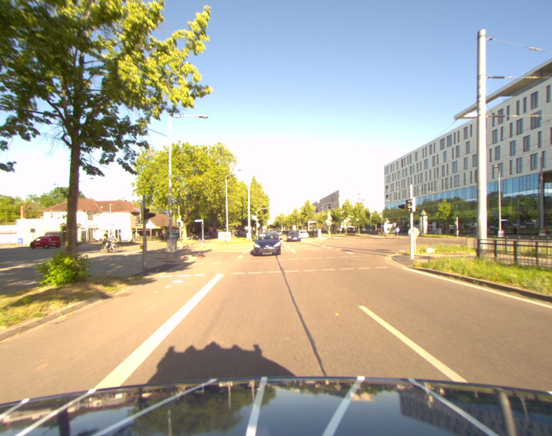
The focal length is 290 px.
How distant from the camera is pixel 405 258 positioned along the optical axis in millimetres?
14975

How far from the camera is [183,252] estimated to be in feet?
78.6

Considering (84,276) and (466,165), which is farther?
(466,165)

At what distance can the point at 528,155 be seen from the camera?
52822 millimetres

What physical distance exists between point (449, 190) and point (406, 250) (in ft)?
215

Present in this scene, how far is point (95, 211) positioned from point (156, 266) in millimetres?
56489

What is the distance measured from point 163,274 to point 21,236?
193 ft

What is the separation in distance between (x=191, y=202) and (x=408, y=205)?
39.8 m

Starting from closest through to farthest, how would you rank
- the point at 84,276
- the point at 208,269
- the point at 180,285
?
the point at 84,276
the point at 180,285
the point at 208,269

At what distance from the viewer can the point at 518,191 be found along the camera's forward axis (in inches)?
2143

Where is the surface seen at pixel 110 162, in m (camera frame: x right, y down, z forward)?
(-5.71, -1.89, 9.68)

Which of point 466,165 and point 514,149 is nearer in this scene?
point 514,149

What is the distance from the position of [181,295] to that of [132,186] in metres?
37.6

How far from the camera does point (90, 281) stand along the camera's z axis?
805 centimetres

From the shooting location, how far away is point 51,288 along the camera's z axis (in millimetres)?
7020

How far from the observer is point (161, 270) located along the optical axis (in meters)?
13.2

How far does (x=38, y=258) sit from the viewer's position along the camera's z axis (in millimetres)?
19067

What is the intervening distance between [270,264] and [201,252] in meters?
11.9

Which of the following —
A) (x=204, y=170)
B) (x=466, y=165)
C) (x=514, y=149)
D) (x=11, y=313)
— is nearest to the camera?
(x=11, y=313)

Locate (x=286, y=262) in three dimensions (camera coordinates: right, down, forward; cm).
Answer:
(50, 234, 1493)

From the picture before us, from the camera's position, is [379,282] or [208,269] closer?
[379,282]

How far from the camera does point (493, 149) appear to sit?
6036cm

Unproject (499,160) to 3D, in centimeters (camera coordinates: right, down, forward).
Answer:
(4374, -1114, 5889)
